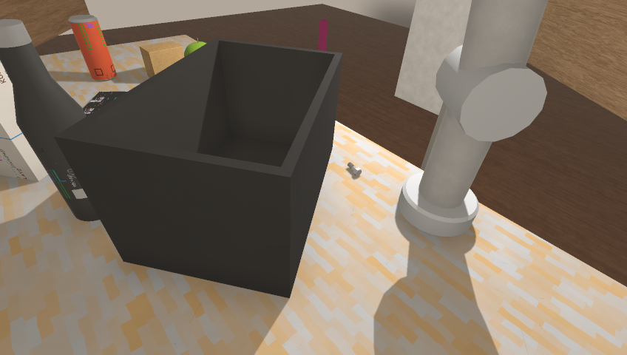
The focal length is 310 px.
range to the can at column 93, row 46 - 687 mm
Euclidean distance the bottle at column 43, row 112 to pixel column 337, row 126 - 451 mm
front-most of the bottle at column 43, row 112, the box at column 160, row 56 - the bottle
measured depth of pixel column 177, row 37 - 1030 mm
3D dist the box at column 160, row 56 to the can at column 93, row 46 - 138 mm
